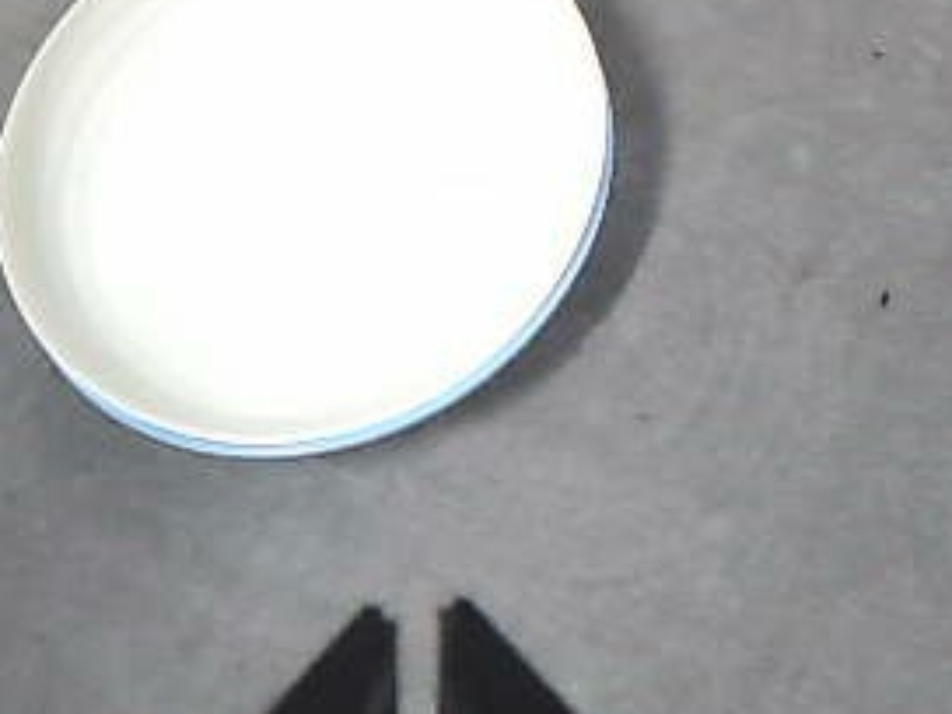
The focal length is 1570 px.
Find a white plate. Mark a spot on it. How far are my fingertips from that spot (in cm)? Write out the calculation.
Where the fingertips would meet: at (422, 657), depth ≈ 12.3 cm
White plate: at (306, 145), depth ≈ 52.5 cm
Forward = object depth - fingertip depth = 52.5 - 12.3 = 40.2 cm
Right of the fingertips ≈ -3.6 cm
Down from the fingertips ≈ -7.4 cm
Straight-line distance = sqrt(forward^2 + right^2 + down^2) = sqrt(40.2^2 + (-3.6)^2 + (-7.4)^2) = 41.0 cm
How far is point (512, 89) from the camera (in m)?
0.508
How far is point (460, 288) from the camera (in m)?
0.486
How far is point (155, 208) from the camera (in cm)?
52.8
